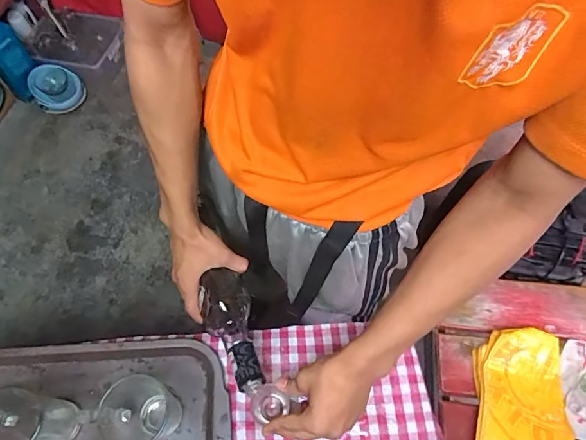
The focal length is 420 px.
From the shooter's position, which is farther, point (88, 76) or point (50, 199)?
point (88, 76)

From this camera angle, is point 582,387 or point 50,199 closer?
point 582,387

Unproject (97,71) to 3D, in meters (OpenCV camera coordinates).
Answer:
(-0.766, -0.584, 1.652)

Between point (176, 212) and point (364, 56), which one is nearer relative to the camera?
point (364, 56)

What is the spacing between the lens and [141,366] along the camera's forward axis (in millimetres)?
566

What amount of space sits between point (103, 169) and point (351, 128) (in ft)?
4.53

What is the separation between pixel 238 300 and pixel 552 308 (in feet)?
2.21

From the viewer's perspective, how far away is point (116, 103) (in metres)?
1.63

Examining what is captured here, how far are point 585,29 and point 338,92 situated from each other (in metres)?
0.15

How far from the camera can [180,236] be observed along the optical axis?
0.54m

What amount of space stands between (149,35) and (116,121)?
1.33 meters

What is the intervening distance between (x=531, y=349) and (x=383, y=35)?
76.2 centimetres

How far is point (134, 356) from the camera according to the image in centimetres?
57.3

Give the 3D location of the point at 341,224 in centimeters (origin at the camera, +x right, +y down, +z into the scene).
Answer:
(5.1, 0.4, 43.9)

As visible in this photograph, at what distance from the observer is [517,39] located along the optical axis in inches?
9.35

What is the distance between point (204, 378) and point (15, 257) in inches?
44.18

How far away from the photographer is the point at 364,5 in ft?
0.81

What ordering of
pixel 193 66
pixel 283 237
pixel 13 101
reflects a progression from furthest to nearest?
pixel 13 101 → pixel 283 237 → pixel 193 66

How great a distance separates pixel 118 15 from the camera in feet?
5.69

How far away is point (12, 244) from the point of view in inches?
54.07

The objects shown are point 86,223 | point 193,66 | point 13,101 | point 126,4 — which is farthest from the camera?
point 13,101

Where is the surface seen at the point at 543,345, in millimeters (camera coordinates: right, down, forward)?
(478, 238, 802)

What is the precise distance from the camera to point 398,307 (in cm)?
40.8
